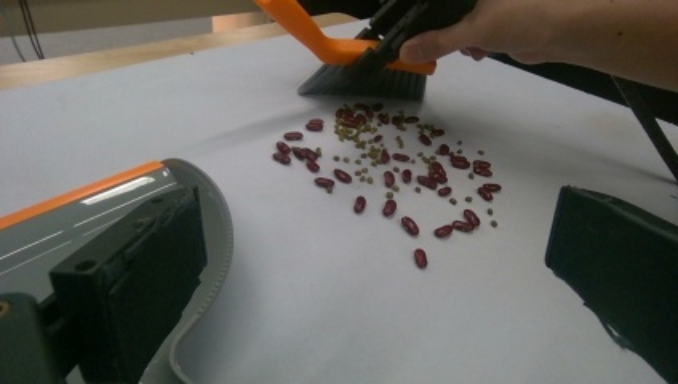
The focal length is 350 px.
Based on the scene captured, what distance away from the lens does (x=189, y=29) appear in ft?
5.027

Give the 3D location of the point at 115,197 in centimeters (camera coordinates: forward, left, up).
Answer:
(22.0, 14.2, -0.3)

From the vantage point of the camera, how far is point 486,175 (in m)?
0.304

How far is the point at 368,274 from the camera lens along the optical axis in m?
0.209

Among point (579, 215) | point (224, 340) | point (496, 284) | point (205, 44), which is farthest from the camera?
point (205, 44)

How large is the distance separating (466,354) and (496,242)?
9.3cm

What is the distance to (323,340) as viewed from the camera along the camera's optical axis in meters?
0.175

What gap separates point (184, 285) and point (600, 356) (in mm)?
221

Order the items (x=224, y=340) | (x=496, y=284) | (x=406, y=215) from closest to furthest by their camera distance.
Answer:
(x=224, y=340) < (x=496, y=284) < (x=406, y=215)

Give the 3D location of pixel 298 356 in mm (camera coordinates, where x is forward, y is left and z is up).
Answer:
(167, 20, -79)

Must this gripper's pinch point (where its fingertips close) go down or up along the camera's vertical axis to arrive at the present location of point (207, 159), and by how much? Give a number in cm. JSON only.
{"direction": "up", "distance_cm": 2.7}

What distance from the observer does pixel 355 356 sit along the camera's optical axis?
171mm

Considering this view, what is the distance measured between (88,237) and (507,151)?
34.9 cm

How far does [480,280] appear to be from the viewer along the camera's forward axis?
21.7 centimetres

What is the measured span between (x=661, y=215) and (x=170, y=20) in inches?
66.47

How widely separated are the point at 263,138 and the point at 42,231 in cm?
16.3

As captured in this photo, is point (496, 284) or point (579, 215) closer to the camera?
point (579, 215)

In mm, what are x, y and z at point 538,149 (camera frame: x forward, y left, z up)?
(356, -205, 44)

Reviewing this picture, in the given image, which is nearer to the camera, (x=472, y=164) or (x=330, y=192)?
(x=330, y=192)

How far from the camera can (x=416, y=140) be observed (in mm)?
334

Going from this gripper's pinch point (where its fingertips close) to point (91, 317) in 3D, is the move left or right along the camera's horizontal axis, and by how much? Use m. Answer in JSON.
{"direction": "left", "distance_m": 0.050}

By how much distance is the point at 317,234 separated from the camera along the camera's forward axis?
22.7cm

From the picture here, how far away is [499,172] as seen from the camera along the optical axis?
1.027 ft

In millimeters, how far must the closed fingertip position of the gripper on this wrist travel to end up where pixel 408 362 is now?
105

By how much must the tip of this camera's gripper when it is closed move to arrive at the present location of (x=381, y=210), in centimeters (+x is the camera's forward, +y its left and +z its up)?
(14.2, -2.1, -1.1)

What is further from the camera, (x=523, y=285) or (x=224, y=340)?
(x=523, y=285)

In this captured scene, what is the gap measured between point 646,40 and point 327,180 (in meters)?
0.259
